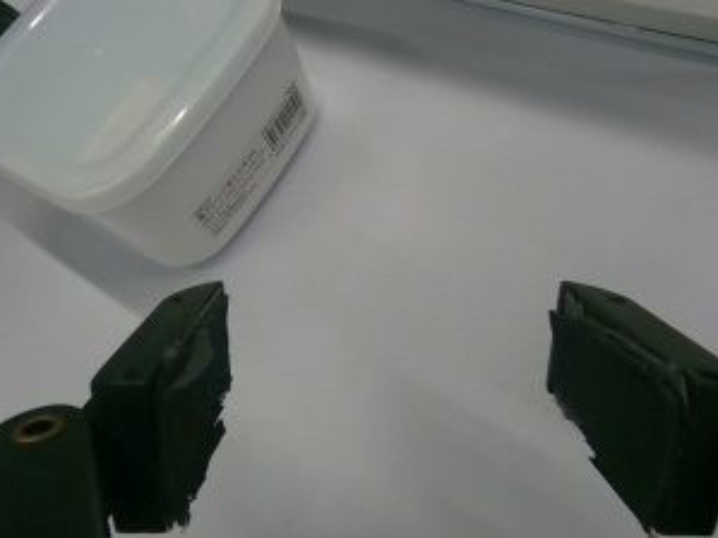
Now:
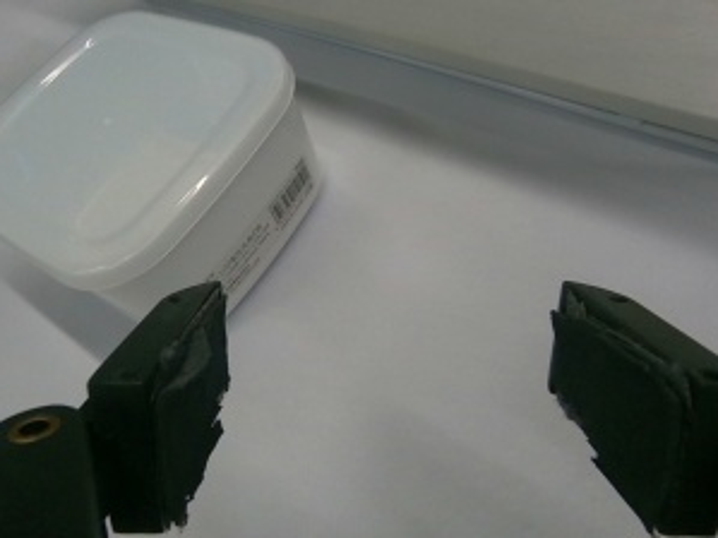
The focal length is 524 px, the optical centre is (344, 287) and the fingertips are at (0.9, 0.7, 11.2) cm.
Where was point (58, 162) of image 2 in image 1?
[51, 96]
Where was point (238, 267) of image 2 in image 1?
[234, 193]
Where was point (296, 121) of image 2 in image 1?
[285, 47]
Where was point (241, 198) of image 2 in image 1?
[231, 121]
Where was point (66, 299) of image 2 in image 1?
[67, 237]
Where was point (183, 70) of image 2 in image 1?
out of view
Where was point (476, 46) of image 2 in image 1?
out of view
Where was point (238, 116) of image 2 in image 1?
[225, 37]
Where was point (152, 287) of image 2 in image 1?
[146, 209]
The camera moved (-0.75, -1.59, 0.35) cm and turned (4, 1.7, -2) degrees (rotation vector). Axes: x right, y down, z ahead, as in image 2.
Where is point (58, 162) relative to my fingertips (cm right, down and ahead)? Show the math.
Same point in image 1: (51, 96)
Lens distortion: small
Without the rotation = (51, 96) rotated by (-4, -1.7, 2) degrees = (44, 123)
Disparity in y = 123 - 162 = -39 px
Pixels from centre = 123 - 287 = -164 px
Depth = (focal length * move down - pixels from centre * move ahead) / disparity = (524 * (-1.59) - (-164) * 0.35) / (-39) = (-833.16 - (-57.4)) / (-39) = -775.76 / (-39) = 19.9 cm
Right of the camera = (x - centre x) * depth / focal length = (58 - 344) * 19.9 / 524 = -10.9 cm
Down from the camera = (y - centre y) * depth / focal length = (162 - 287) * 19.9 / 524 = -4.7 cm
Offset = (right, down, depth) - fingertips = (-10.9, -4.7, 19.9) - (0.9, 0.7, 11.2) = (-11.8, -5.4, 8.7) cm
Between the fingers? no
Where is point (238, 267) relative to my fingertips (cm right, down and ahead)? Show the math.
Same point in image 1: (234, 193)
Lens distortion: small
Without the rotation = (234, 193) rotated by (-4, -1.7, 2) degrees = (222, 226)
Disparity in y = 226 - 267 = -41 px
Pixels from centre = 226 - 287 = -61 px
Depth = (focal length * move down - pixels from centre * move ahead) / disparity = (524 * (-1.59) - (-61) * 0.35) / (-41) = (-833.16 - (-21.35)) / (-41) = -811.81 / (-41) = 19.8 cm
Right of the camera = (x - centre x) * depth / focal length = (238 - 344) * 19.8 / 524 = -4.0 cm
Down from the camera = (y - centre y) * depth / focal length = (267 - 287) * 19.8 / 524 = -0.8 cm
Offset = (right, down, depth) - fingertips = (-4.0, -0.8, 19.8) - (0.9, 0.7, 11.2) = (-4.9, -1.5, 8.6) cm
Between the fingers? no
